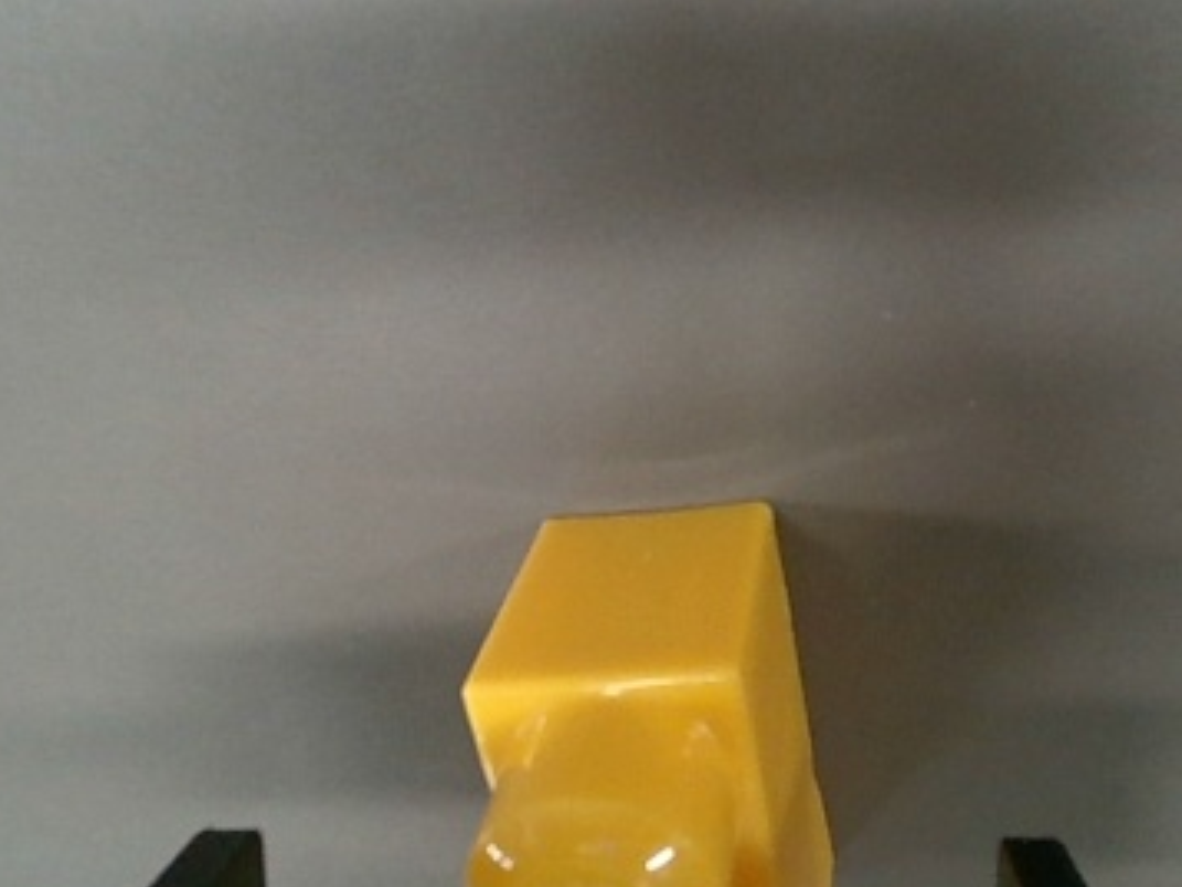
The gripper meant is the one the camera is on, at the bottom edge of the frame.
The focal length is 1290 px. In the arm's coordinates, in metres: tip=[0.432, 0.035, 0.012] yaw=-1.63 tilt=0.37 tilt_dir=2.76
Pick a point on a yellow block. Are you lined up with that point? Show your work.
Yellow block: at (650, 862)
Going straight down, the gripper lands at: (634, 866)
Error right in the image ≈ 0.007 m
Error up in the image ≈ 0.030 m
Image right, in the arm's axes = (cos(yaw), sin(yaw)) = (cos(-1.63), sin(-1.63)) = (-0.059, -0.998)
Image up, in the arm's axes = (-sin(yaw), cos(yaw)) = (0.998, -0.059)
Move = error right × image right + error up × image up = 0.007 × (-0.059, -0.998) + 0.030 × (0.998, -0.059) = (0.030, -0.009) m
New position = tip + move = (0.432, 0.035) + (0.030, -0.009) = (0.462, 0.026) m
Length of the move = √(0.030² + (-0.009)²) = 0.031 m
Lined up (within 0.02 m)? 0.031 ≥ 0.02, so no
